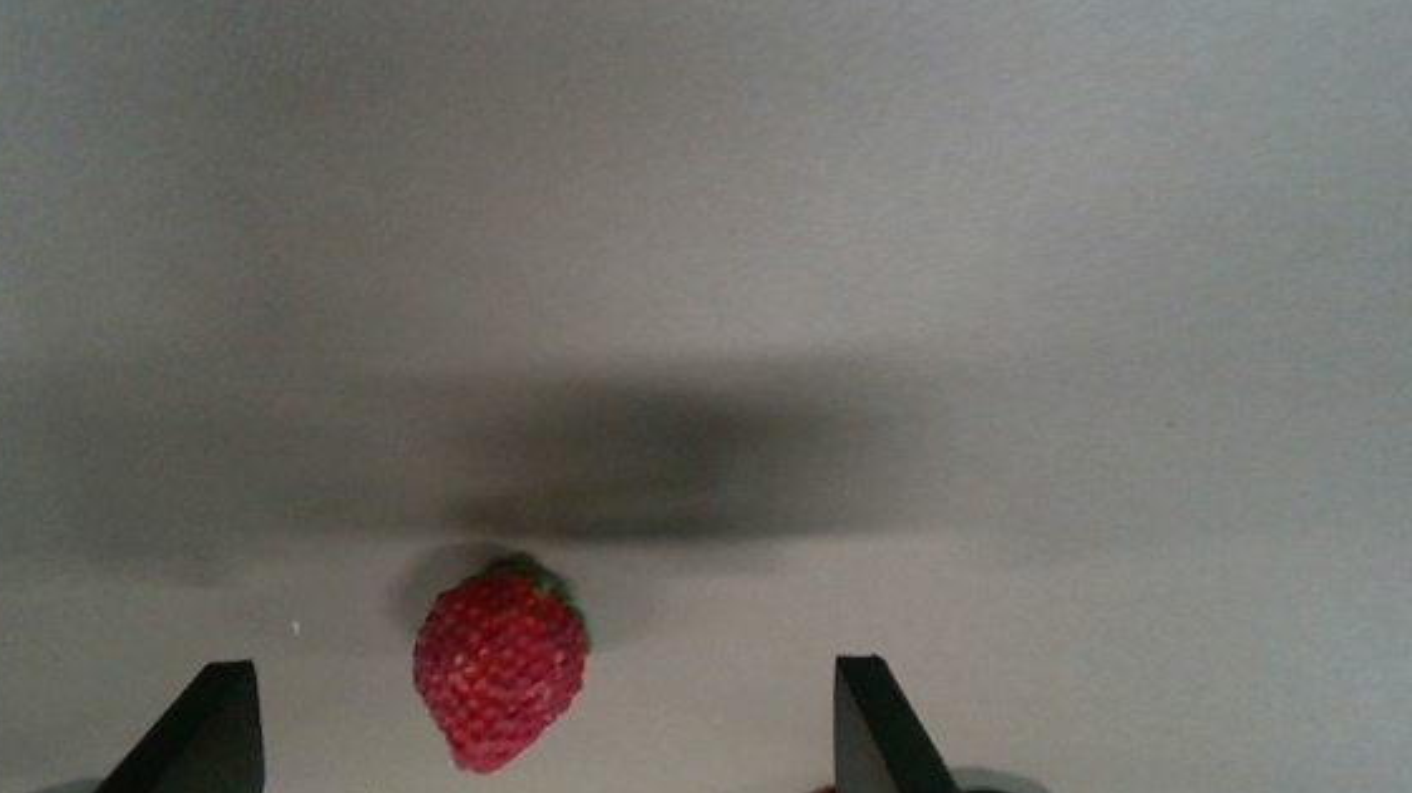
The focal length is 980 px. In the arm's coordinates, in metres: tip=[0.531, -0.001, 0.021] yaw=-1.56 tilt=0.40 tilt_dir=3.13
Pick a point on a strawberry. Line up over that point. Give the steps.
Strawberry: at (502, 643)
Spot straight below the gripper: (552, 617)
Offset right in the image ≈ -0.009 m
Offset up in the image ≈ -0.001 m
Image right, in the arm's axes = (cos(yaw), sin(yaw)) = (cos(-1.56), sin(-1.56)) = (0.011, -1.000)
Image up, in the arm's axes = (-sin(yaw), cos(yaw)) = (1.000, 0.011)
Move = offset right × image right + offset up × image up = -0.009 × (0.011, -1.000) + (-0.001) × (1.000, 0.011) = (-0.001, 0.009) m
Target = tip + move = (0.531, -0.001) + (-0.001, 0.009) = (0.530, 0.008) m
Distance to move = √((-0.001)² + 0.009²) = 0.009 m
Lined up before moving (within 0.02 m)? 0.009 < 0.02, so yes
